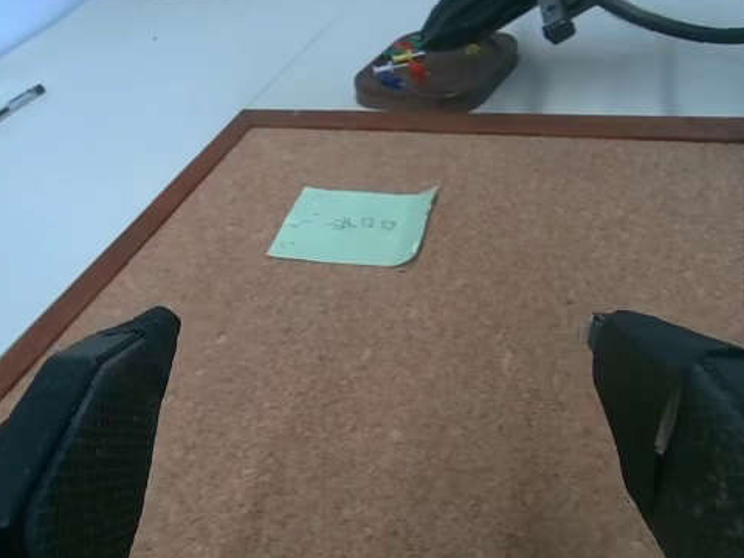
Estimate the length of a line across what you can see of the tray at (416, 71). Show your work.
Real size ≈ 9.6 cm
Edges: (360, 71), (512, 71)
Size in pixels = 512 - 360 = 152 px
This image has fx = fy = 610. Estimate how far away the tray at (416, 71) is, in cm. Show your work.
Depth = focal length × real size / size in pixels = 610 × 9.6 / 152 = 38.5 cm
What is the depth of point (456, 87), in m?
0.353
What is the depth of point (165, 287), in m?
0.279
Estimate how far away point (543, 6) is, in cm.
30.0
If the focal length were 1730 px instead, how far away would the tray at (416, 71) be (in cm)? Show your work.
Depth = focal length × real size / size in pixels = 1730 × 9.6 / 152 = 109.3 cm
